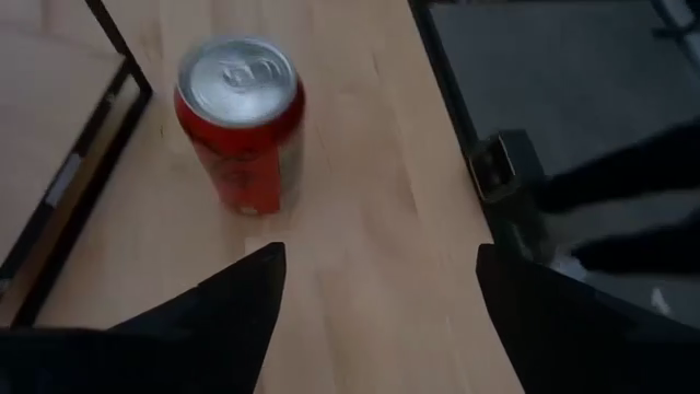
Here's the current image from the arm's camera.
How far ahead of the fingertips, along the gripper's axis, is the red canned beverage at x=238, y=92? 7.7cm
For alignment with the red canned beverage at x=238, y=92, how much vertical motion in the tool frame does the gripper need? up 4.6cm
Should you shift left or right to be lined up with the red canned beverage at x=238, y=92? left
